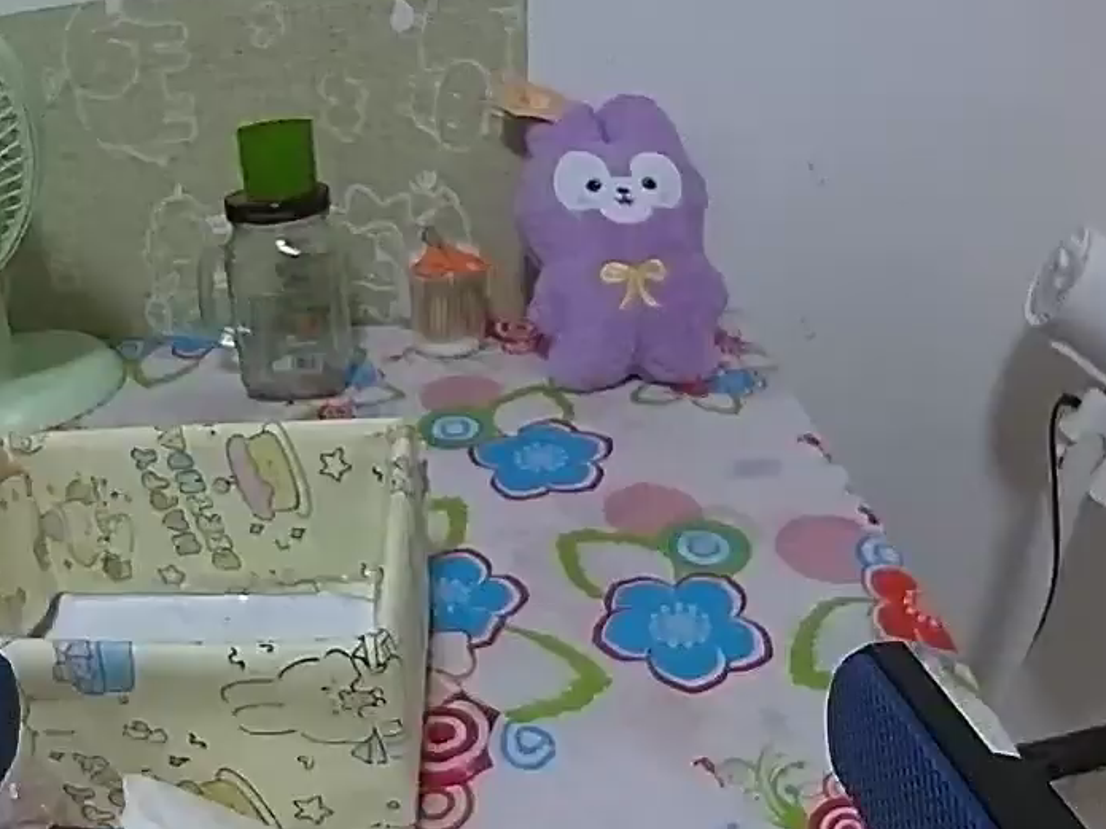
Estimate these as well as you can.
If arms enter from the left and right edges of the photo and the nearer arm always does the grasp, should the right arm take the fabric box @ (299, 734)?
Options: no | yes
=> no
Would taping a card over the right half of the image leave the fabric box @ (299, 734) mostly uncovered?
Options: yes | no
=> yes
